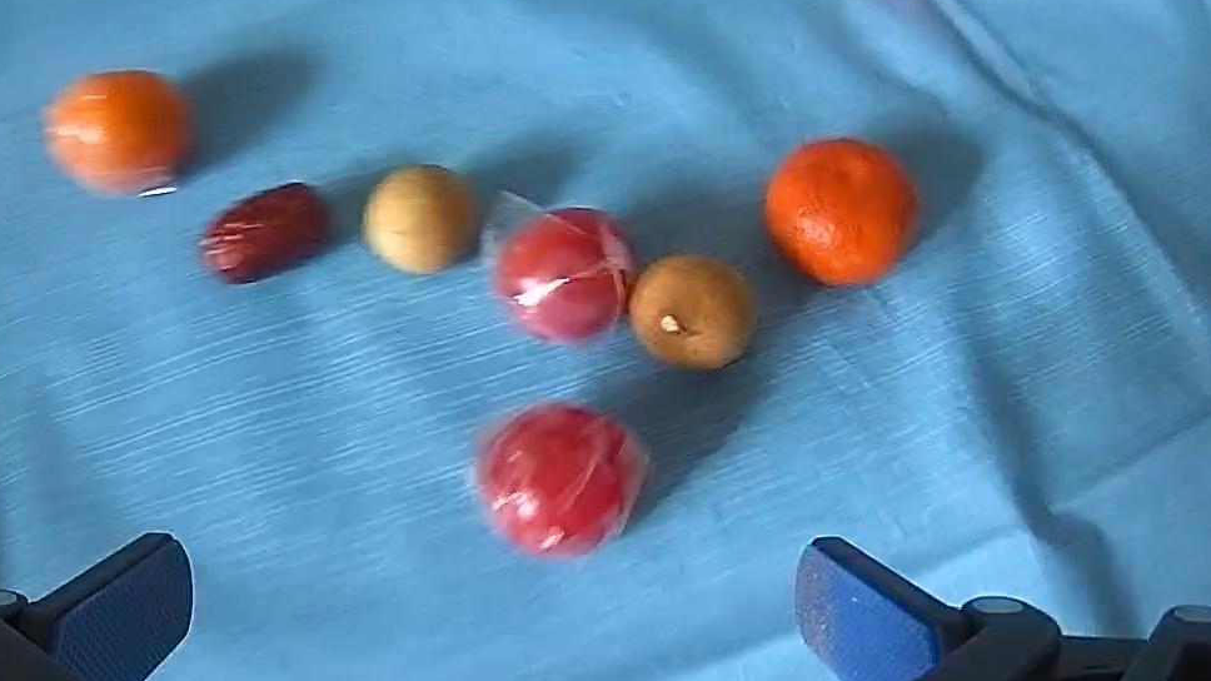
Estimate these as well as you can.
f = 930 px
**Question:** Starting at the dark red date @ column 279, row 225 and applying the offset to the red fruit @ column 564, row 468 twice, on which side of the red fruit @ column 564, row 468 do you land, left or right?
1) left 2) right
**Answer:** 2

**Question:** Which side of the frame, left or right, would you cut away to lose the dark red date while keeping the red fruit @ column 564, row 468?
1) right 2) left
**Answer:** 2

